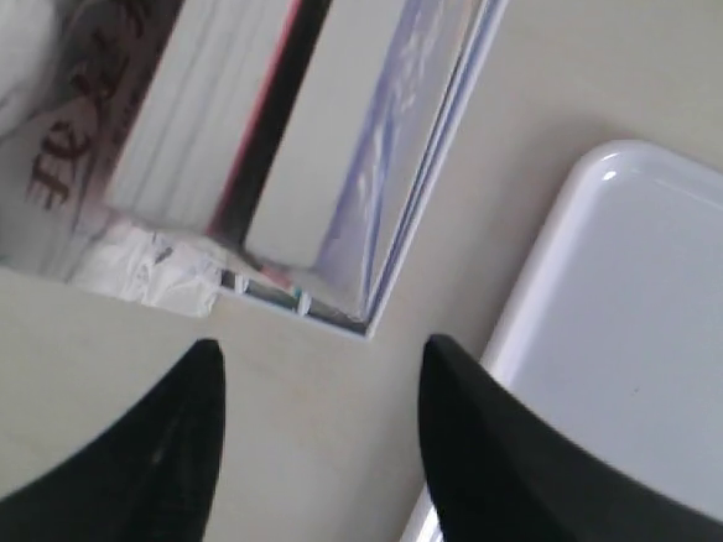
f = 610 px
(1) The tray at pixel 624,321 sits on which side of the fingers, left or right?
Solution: Easy: right.
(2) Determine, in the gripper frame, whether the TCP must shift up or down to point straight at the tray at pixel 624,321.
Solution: It's down.
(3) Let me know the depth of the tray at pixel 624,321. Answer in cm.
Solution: Roughly 28.0 centimeters from the viewpoint.
